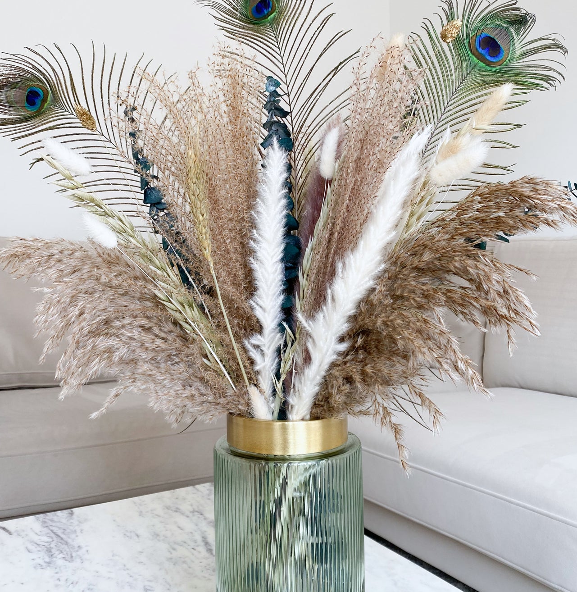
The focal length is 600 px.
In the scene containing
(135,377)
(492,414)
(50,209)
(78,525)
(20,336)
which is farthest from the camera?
(50,209)

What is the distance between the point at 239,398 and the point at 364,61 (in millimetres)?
333

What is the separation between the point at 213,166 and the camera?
21.5 inches

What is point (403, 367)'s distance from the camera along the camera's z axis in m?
0.53

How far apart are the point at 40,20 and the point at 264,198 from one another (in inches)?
94.6

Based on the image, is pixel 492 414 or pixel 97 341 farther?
pixel 492 414

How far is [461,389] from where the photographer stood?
6.05 ft

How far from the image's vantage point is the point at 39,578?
0.77 metres

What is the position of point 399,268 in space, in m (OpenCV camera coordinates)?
(0.10, -0.02, 0.51)

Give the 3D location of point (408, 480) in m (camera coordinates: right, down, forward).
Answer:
(0.27, 0.41, 1.33)

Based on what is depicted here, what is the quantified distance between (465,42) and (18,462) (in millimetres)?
1361

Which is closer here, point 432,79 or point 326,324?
point 326,324

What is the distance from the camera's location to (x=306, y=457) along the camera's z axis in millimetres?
553

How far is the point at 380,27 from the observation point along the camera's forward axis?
131 inches

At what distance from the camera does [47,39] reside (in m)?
2.46

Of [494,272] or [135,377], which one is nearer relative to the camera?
[494,272]

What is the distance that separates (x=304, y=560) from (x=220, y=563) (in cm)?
9

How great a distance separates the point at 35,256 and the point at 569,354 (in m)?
1.54

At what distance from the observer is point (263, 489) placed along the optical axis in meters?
0.55

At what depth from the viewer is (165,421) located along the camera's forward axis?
167 cm

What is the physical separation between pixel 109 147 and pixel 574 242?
1626mm

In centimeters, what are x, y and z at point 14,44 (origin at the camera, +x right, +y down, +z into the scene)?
(-110, -101, 240)

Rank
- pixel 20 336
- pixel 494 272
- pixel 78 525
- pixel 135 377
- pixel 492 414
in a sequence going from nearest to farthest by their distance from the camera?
1. pixel 494 272
2. pixel 135 377
3. pixel 78 525
4. pixel 492 414
5. pixel 20 336
